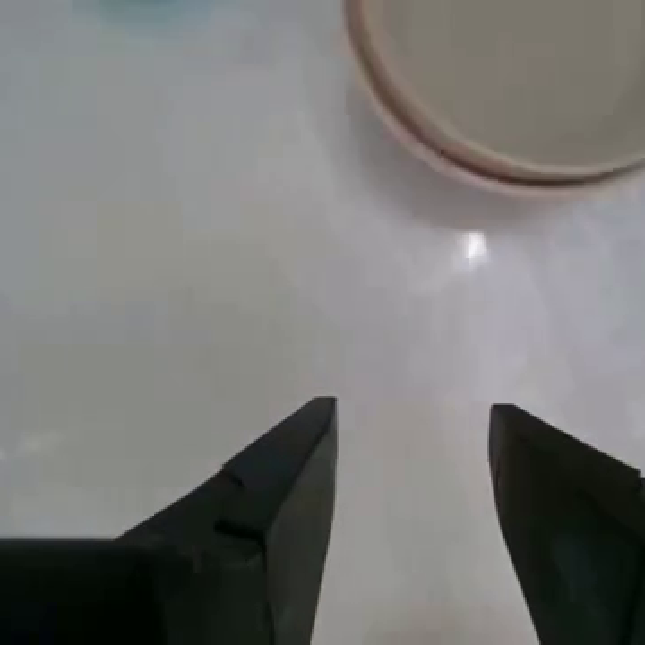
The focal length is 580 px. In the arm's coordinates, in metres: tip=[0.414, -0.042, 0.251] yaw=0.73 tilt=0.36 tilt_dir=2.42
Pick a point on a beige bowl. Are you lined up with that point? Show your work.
Beige bowl: pixel (552, 90)
Going straight down, the gripper lands at: (394, 356)
Error right in the picture ≈ 0.076 m
Error up in the picture ≈ 0.132 m
Picture right, in the arm's axes = (cos(yaw), sin(yaw)) = (cos(0.73), sin(0.73)) = (0.745, 0.667)
Picture up, in the arm's axes = (-sin(yaw), cos(yaw)) = (-0.667, 0.745)
Move = error right × picture right + error up × picture up = 0.076 × (0.745, 0.667) + 0.132 × (-0.667, 0.745) = (-0.031, 0.149) m
Goal = tip + move = (0.414, -0.042) + (-0.031, 0.149) = (0.383, 0.107) m
Distance to move = √((-0.031)² + 0.149²) = 0.152 m
Lined up (within 0.02 m)? 0.152 ≥ 0.02, so no
